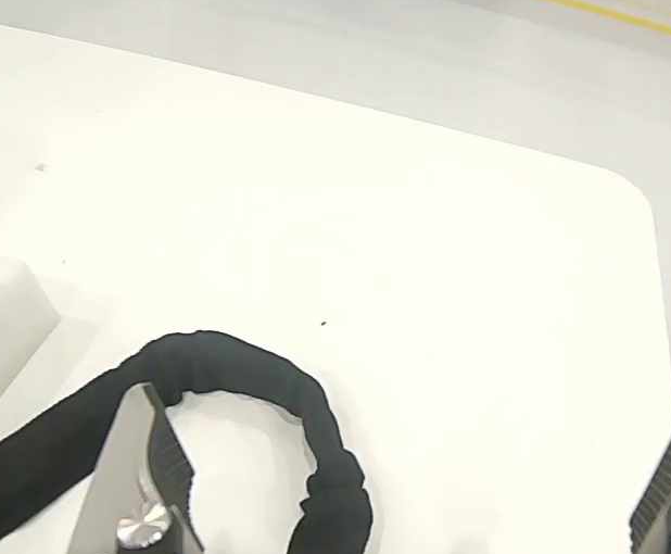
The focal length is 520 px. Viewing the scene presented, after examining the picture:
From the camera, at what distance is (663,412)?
0.293 metres

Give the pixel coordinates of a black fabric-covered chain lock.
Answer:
[321, 445]

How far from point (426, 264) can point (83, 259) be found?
23.4 centimetres

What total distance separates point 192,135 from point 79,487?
0.302m

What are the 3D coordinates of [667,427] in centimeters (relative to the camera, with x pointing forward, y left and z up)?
(28.6, -20.7, -9.0)

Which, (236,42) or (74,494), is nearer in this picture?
(74,494)

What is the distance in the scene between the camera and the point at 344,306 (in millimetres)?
343

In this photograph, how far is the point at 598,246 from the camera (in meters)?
0.394

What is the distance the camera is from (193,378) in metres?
0.289

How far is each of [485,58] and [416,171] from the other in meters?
1.875

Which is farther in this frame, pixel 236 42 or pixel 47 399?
pixel 236 42

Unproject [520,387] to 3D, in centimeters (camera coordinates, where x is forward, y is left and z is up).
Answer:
(30.5, -11.8, -6.6)

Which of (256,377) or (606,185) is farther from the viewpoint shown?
(606,185)

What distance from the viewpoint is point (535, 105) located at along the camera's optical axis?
1.835m

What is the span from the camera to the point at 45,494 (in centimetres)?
24.8

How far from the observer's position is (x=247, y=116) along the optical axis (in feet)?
1.586

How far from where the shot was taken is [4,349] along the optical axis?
29.0cm
